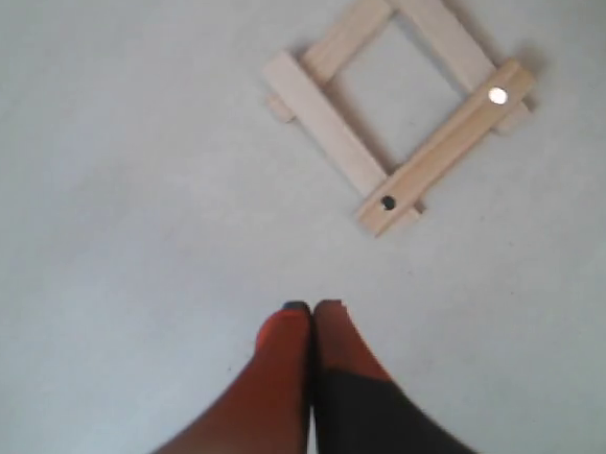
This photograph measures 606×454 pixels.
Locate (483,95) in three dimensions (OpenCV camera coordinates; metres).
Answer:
(0.086, -0.063, 0.242)

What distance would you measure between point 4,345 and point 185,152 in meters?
0.16

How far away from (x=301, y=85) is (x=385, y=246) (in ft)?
0.31

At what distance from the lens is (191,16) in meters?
0.27

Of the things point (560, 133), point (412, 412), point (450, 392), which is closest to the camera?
point (412, 412)

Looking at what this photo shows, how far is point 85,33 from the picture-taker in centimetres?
28.1

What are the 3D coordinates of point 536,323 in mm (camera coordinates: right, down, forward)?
(118, 48, 264)

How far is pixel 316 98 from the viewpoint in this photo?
25.7 cm

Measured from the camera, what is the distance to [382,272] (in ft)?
0.89

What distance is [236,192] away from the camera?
0.915 feet

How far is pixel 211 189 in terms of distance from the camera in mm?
281

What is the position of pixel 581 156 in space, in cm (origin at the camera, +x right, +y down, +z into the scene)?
(13.7, -3.5, 25.2)

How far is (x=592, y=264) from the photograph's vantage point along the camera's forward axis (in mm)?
257

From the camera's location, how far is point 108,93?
0.28 m

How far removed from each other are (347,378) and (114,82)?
0.818 feet

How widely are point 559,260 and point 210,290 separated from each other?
182 mm

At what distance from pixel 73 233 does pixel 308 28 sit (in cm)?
17.3

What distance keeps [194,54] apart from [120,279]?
0.431 feet

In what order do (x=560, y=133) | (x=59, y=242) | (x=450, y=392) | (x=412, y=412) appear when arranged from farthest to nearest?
(x=59, y=242) → (x=450, y=392) → (x=560, y=133) → (x=412, y=412)

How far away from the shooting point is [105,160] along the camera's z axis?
288 mm

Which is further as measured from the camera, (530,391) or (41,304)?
(41,304)

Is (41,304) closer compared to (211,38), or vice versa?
(211,38)

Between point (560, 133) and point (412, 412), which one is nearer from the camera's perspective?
point (412, 412)
